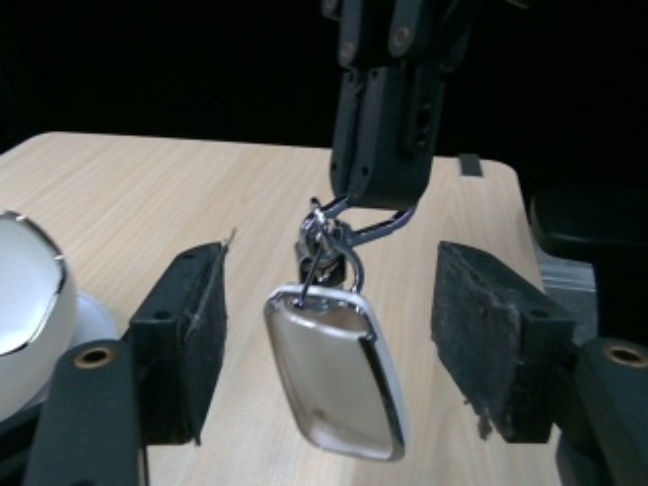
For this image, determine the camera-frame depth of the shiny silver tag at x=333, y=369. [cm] 13.0 cm.
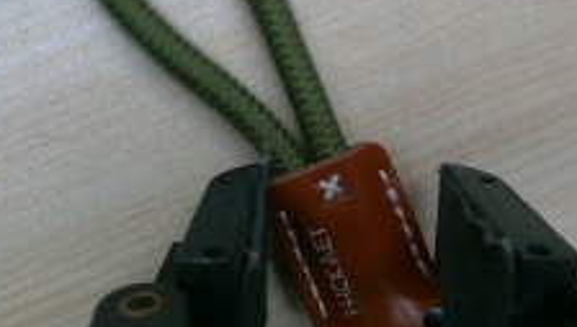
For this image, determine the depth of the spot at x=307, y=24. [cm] 11.0 cm.
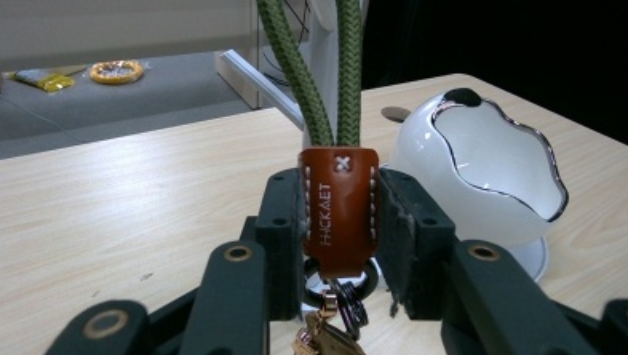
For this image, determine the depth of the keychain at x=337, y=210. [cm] 8.9 cm.
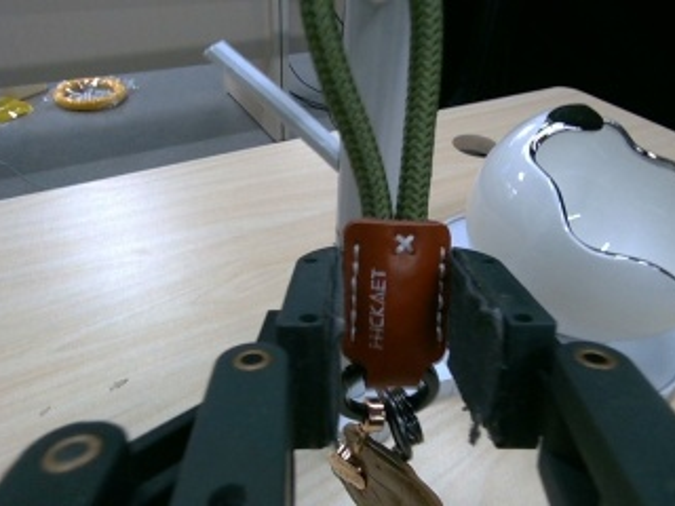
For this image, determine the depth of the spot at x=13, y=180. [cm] 148.2 cm.
